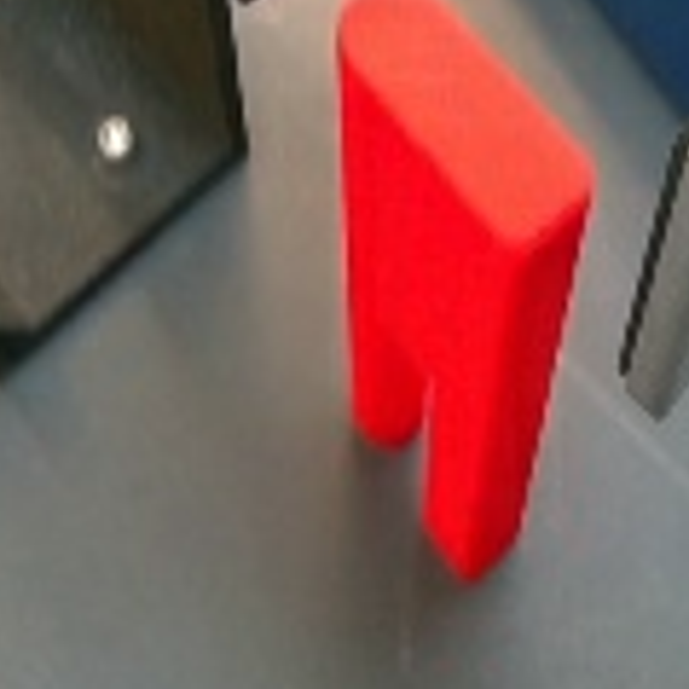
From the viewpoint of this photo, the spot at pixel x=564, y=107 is 288 millimetres away.
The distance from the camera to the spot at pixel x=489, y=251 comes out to 144 millimetres.
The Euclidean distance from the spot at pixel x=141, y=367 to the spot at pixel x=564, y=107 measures 146 millimetres.
